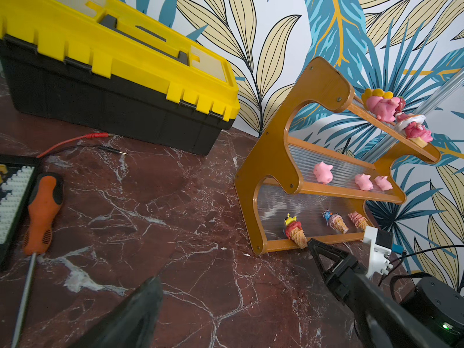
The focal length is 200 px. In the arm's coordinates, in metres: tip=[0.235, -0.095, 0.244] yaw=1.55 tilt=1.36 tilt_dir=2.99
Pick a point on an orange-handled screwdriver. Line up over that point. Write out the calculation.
Orange-handled screwdriver: at (42, 211)
Where the gripper would land: below the picture
Gap right in the picture ≈ -0.172 m
Gap up in the picture ≈ 0.113 m
Picture right, in the arm's axes = (cos(yaw), sin(yaw)) = (cos(1.55), sin(1.55)) = (0.021, 1.000)
Picture up, in the arm's axes = (-sin(yaw), cos(yaw)) = (-1.000, 0.021)
Move = gap right * picture right + gap up * picture up = -0.172 * (0.021, 1.000) + 0.113 * (-1.000, 0.021) = (-0.117, -0.170) m
New position = tip + move = (0.235, -0.095) + (-0.117, -0.170) = (0.118, -0.265) m
Distance to move = sqrt((-0.117)^2 + (-0.170)^2) = 0.206 m
Lined up to begin with (within 0.02 m)? 0.206 >= 0.02, so no
